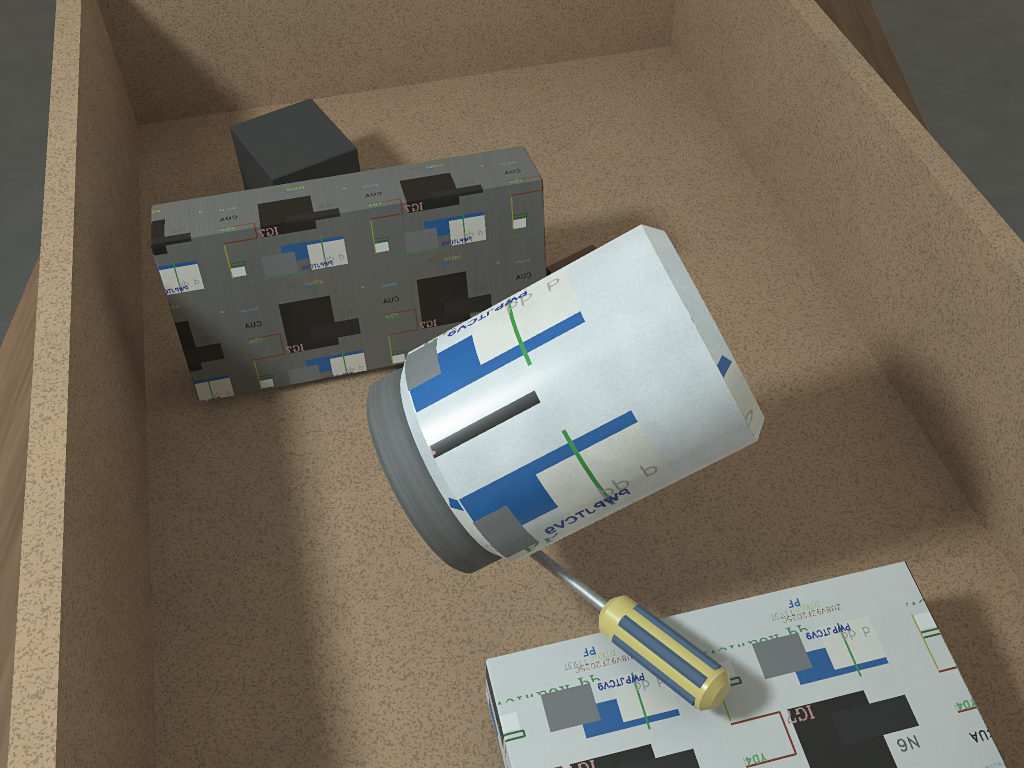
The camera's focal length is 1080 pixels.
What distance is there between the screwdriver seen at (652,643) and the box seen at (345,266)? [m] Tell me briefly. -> roughly 0.24 m
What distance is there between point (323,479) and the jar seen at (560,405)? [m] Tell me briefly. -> roughly 0.20 m
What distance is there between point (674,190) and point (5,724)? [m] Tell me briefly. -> roughly 0.46 m
